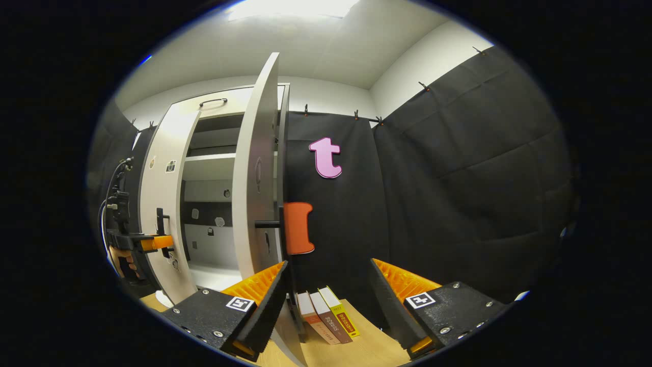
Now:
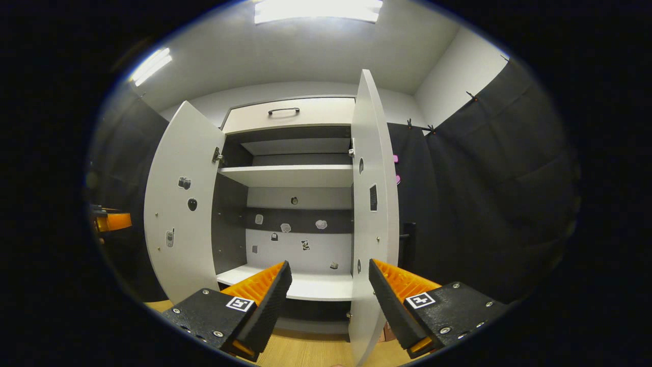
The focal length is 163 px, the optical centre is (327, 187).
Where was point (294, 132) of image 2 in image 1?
[220, 122]
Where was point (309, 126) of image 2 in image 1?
[232, 115]
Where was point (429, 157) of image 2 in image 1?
[374, 148]
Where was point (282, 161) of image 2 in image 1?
[215, 154]
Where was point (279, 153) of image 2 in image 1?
[213, 145]
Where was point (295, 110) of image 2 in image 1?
[223, 100]
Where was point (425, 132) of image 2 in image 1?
[372, 124]
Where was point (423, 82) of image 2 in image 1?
[381, 76]
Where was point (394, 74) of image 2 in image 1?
[351, 68]
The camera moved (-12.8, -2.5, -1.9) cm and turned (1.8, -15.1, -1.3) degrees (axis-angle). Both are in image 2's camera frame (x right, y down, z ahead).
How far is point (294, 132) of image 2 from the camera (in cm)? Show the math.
Match in image 1: (220, 122)
Lens distortion: too large to triangulate
Depth ≈ 56.3 cm
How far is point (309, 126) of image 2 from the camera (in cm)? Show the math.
Match in image 1: (232, 115)
Lens distortion: too large to triangulate
Depth ≈ 52.3 cm
